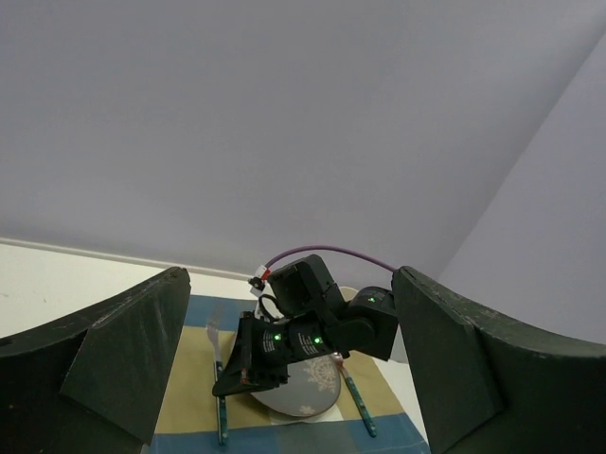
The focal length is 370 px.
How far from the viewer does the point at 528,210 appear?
92.3 cm

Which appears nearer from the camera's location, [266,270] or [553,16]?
[266,270]

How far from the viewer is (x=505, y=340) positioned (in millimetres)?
73

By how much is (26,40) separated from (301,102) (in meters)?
0.441

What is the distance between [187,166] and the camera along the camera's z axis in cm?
71.6

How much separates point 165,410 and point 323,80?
61.6 centimetres

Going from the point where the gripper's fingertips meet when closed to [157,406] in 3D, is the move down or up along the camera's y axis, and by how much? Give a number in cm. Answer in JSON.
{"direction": "down", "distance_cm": 4.0}

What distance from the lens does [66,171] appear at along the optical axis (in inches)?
25.74

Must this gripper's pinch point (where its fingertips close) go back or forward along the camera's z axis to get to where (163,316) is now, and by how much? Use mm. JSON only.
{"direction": "back", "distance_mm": 26}

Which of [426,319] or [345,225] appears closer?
[426,319]

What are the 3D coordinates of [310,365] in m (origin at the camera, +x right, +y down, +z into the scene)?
(0.008, 0.248, 0.689)

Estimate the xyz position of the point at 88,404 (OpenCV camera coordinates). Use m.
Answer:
(-0.048, 0.038, 0.082)

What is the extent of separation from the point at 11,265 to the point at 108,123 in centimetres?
28.9

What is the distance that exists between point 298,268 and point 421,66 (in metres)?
0.549

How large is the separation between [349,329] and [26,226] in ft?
2.106

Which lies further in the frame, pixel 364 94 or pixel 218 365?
pixel 364 94

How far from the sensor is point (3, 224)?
0.666m

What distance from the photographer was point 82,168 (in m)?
0.659

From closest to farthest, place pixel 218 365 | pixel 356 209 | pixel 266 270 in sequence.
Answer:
pixel 266 270, pixel 218 365, pixel 356 209

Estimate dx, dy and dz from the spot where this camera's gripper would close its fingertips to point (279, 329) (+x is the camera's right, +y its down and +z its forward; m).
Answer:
(-0.027, 0.107, 0.321)

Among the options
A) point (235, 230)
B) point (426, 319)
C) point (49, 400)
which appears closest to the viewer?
point (49, 400)

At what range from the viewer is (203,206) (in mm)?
769

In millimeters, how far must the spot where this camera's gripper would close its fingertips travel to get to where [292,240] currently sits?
736

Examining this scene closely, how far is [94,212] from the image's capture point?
70.6 cm

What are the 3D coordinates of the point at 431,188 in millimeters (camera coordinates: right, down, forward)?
(318, -111, 935)

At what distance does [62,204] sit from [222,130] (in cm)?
32.7

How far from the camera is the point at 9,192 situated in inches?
25.30
